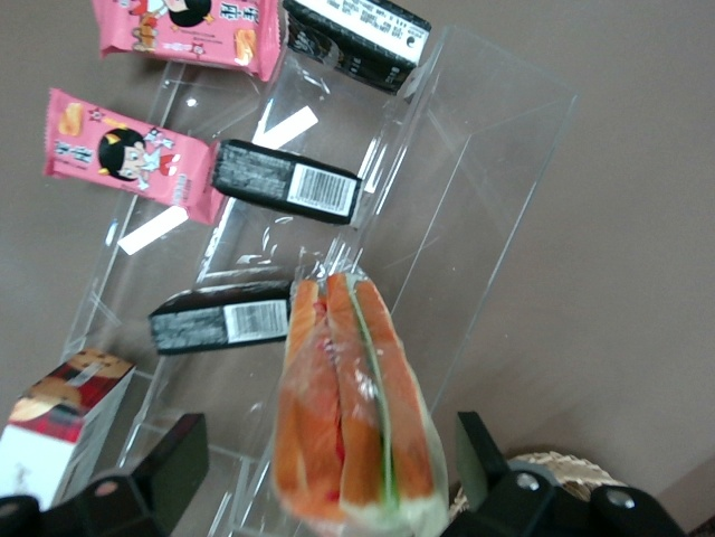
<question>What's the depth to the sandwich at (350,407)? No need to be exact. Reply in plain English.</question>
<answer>The sandwich at (350,407) lies at roughly 14cm from the camera.</answer>
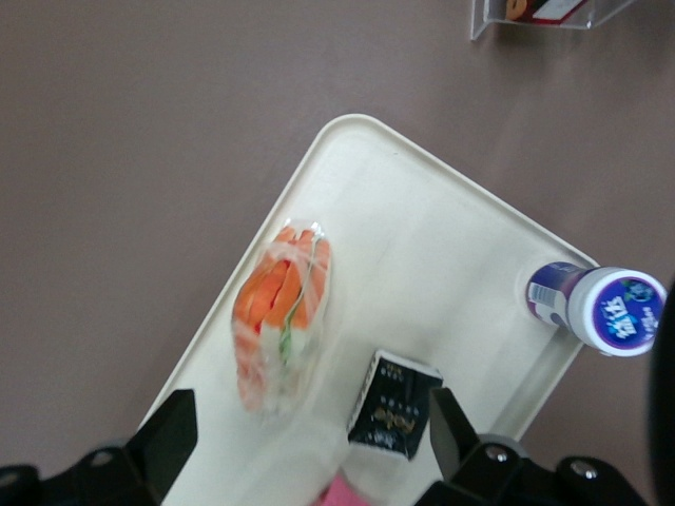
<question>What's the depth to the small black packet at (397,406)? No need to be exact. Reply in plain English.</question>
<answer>The small black packet at (397,406) lies at roughly 30cm from the camera.</answer>
